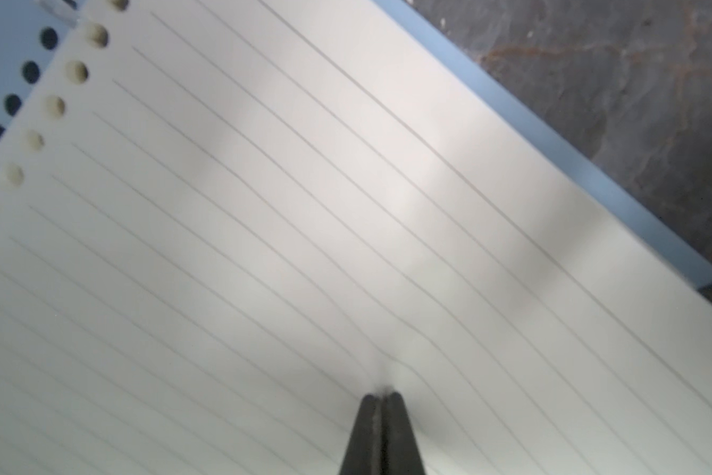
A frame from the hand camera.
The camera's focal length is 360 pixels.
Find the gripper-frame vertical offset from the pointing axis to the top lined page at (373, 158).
up by 5.8 cm

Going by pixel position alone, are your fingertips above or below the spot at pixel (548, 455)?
above

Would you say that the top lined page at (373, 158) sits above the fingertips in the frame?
yes

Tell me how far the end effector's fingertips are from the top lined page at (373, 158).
6.1 cm

